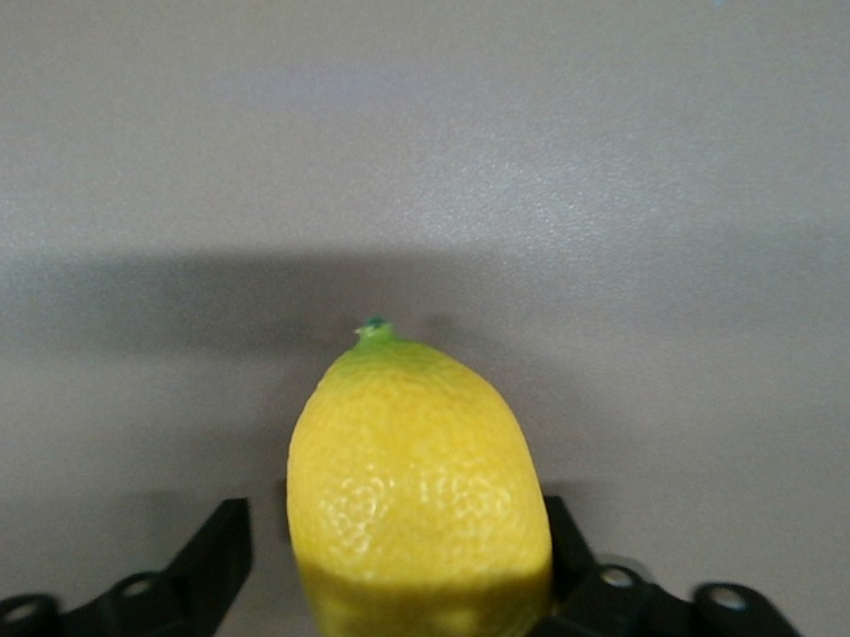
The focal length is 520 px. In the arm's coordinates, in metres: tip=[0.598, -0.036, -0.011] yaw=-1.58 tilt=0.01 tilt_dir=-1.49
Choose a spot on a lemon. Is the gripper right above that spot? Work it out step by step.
Lemon: at (419, 493)
Going straight down, the gripper lands at: (394, 507)
Error right in the picture ≈ 0.008 m
Error up in the picture ≈ 0.030 m
Picture right, in the arm's axes = (cos(yaw), sin(yaw)) = (cos(-1.58), sin(-1.58)) = (-0.009, -1.000)
Picture up, in the arm's axes = (-sin(yaw), cos(yaw)) = (1.000, -0.009)
Move = error right × picture right + error up × picture up = 0.008 × (-0.009, -1.000) + 0.030 × (1.000, -0.009) = (0.030, -0.008) m
Target = tip + move = (0.598, -0.036) + (0.030, -0.008) = (0.628, -0.044) m
Length of the move = √(0.030² + (-0.008)²) = 0.031 m
Lined up (within 0.02 m)? 0.031 ≥ 0.02, so no
